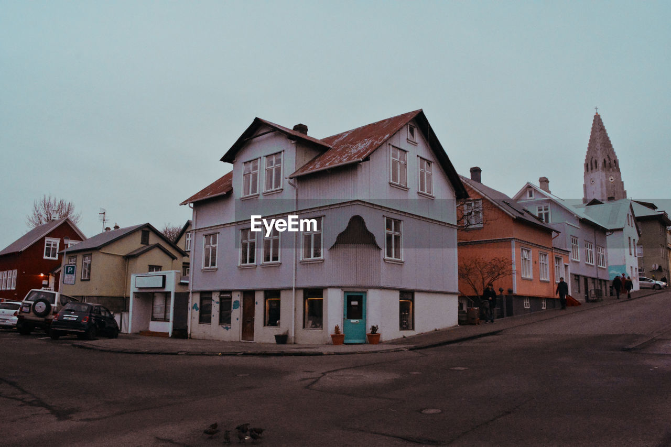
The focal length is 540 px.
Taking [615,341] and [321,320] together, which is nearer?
[615,341]

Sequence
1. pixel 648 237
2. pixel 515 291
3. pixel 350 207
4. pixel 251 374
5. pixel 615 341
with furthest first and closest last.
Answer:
pixel 648 237, pixel 515 291, pixel 350 207, pixel 615 341, pixel 251 374

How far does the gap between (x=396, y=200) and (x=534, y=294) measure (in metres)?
14.3

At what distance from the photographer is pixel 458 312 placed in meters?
27.2

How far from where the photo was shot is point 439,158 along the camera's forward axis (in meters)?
26.4

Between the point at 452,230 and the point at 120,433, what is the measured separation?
2147cm

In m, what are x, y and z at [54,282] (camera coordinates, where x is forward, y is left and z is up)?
(53.62, 27.69, -5.78)

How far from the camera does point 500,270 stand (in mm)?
30391

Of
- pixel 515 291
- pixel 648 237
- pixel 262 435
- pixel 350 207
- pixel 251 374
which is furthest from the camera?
pixel 648 237

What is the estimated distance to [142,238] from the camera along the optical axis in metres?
46.9

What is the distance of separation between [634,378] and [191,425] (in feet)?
27.2

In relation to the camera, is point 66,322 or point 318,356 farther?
point 66,322

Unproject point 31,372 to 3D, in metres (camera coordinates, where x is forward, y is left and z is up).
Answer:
(13.24, 7.38, -3.63)

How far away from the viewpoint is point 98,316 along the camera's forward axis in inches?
977

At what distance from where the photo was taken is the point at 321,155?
80.9ft

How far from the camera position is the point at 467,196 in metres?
28.1

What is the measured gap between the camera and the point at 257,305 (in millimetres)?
24672

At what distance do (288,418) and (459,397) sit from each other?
309cm

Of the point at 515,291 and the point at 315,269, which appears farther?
the point at 515,291

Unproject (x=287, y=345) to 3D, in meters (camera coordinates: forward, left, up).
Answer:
(21.20, 1.89, -4.75)

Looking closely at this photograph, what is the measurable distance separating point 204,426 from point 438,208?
19.8 metres

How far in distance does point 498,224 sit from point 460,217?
2806 millimetres

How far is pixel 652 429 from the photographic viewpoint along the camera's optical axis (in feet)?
22.8
